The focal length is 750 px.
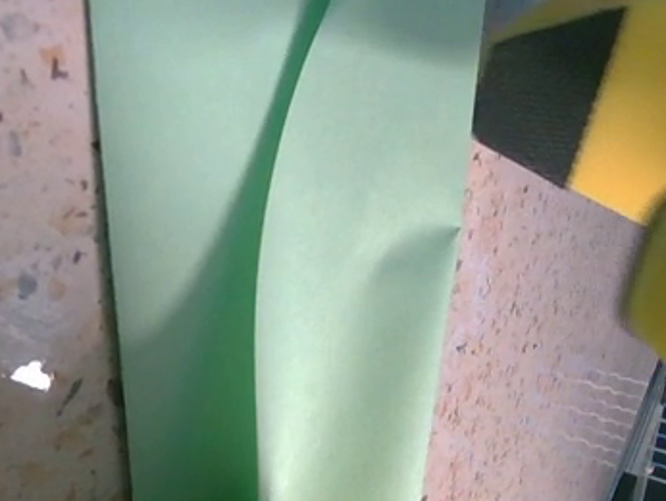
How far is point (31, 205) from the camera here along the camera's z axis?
60 mm

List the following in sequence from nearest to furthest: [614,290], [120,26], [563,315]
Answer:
[120,26]
[563,315]
[614,290]

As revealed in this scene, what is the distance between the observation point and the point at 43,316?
0.06 m

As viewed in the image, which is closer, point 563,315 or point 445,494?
point 445,494

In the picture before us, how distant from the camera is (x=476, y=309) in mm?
173

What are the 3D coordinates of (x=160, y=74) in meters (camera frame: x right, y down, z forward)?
(-0.016, -0.016, 0.069)

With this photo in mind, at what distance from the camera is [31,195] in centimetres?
6.0

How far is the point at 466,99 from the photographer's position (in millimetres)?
118

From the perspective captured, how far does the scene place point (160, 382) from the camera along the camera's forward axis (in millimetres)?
77

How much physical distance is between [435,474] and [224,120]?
12.0 centimetres

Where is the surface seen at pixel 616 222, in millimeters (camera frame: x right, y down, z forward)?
(115, -11, 318)

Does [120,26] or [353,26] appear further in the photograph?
[353,26]

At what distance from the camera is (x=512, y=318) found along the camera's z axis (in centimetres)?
20.3

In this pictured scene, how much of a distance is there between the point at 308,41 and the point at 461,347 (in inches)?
3.89

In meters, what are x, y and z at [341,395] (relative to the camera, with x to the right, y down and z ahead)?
(0.001, 0.021, 0.109)

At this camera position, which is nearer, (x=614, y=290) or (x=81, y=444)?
(x=81, y=444)

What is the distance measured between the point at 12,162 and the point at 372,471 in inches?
3.32

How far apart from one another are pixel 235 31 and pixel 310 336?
42 mm

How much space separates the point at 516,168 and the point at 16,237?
13.8cm

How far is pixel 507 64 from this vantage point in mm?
120

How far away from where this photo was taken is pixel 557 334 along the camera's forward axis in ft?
0.85

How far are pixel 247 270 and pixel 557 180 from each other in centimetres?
6.5

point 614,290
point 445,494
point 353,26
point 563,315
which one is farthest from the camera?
point 614,290
